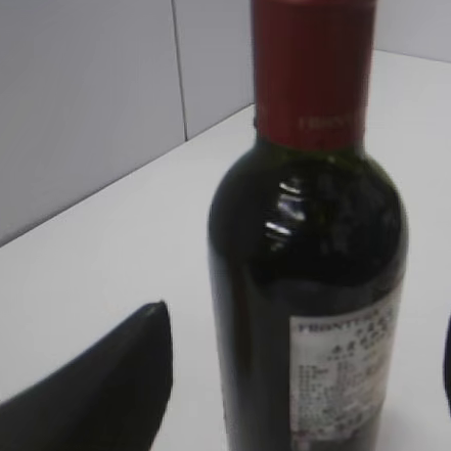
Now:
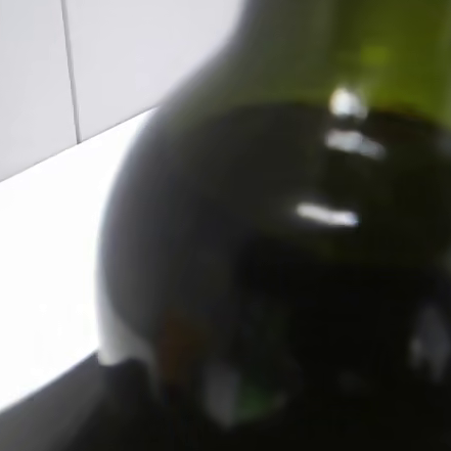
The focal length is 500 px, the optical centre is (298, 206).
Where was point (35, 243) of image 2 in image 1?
[165, 218]
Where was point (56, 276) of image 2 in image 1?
[181, 240]
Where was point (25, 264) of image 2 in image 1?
[160, 231]
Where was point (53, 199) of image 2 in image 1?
[174, 188]
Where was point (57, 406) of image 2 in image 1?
on the gripper
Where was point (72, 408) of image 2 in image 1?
on the gripper
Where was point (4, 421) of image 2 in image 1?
on the gripper
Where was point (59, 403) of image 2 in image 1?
on the gripper
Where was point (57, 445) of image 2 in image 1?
on the gripper
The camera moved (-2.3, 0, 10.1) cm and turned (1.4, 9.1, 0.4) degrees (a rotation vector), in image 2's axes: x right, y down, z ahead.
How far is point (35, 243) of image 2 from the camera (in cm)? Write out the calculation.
Same point in image 1: (165, 218)
Lens distortion: small
Without the rotation = (165, 218) rotated by (-1.4, -9.1, -0.4) degrees = (75, 233)
Disparity in x = 75 - 35 = 40 px
Pixels from centre = 75 - 298 = -223 px
Depth = (focal length * move right - pixels from centre * move ahead) / disparity = (500 * (-2.3) - (-223) * 10.1) / 40 = (-1150 - (-2252.3)) / 40 = 1102.3 / 40 = 27.6 cm
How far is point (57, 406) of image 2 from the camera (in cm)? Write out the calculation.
Same point in image 1: it moves with the camera, so can't triangulate
Depth by eye ≈ 7.4 cm
